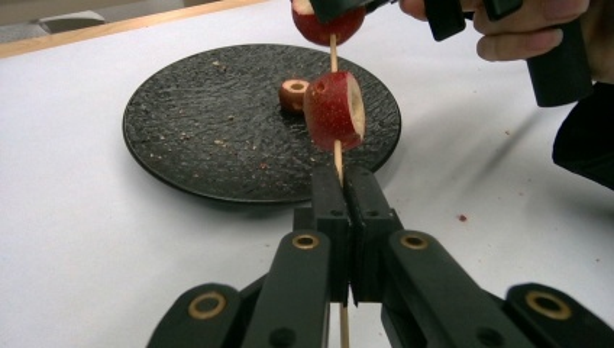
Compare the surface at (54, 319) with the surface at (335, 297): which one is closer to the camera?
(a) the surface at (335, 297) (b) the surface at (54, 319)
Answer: a
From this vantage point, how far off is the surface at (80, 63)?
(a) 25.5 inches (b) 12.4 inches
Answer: b
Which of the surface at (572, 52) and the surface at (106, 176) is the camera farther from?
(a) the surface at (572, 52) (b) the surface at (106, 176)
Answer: b
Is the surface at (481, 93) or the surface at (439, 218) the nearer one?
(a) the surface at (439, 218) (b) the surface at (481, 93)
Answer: a
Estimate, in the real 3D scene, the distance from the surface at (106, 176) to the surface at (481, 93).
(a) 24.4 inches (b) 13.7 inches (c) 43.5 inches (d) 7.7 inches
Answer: b
